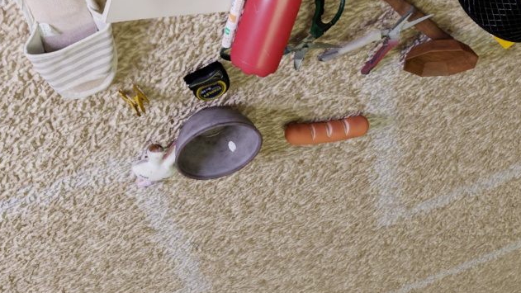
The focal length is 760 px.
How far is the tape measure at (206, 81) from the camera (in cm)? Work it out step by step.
Endpoints: (189, 89), (226, 71)
True size ≈ 6.3 cm
Size in the image = √((226 − 189)² + (89 − 71)²) = 41 px
Depth = focal length × true size ÷ size in the image = 760 × 6.3 ÷ 41 = 116.8 cm
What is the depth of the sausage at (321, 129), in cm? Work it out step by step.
Endpoints: (284, 135), (368, 126)
True size ≈ 15.3 cm
Size in the image = √((368 − 284)² + (135 − 126)²) = 84 px
Depth = focal length × true size ÷ size in the image = 760 × 15.3 ÷ 84 = 138.4 cm
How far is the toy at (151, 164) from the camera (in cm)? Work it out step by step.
Endpoints: (153, 144), (153, 184)
True size ≈ 6.8 cm
Size in the image = 184 − 144 = 40 px
Depth = focal length × true size ÷ size in the image = 760 × 6.8 ÷ 40 = 129.2 cm
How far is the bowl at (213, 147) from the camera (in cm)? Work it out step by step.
Endpoints: (175, 141), (262, 141)
True size ≈ 14.1 cm
Size in the image = 262 − 175 = 87 px
Depth = focal length × true size ÷ size in the image = 760 × 14.1 ÷ 87 = 123.2 cm
